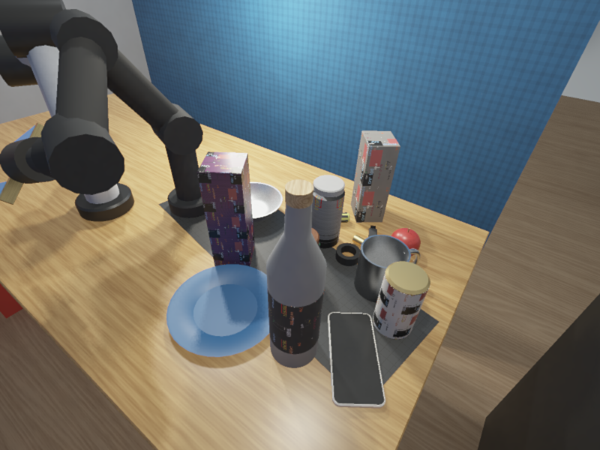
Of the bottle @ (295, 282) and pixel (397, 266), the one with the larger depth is pixel (397, 266).
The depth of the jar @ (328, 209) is 646 millimetres.
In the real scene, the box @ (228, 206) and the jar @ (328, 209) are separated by 190 millimetres, point to point.
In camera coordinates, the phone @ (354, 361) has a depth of 514 millimetres.
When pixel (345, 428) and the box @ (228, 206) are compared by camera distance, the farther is the box @ (228, 206).
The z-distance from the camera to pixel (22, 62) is 643 millimetres.
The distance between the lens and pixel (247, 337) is 538 millimetres.
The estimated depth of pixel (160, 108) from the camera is 630 millimetres.
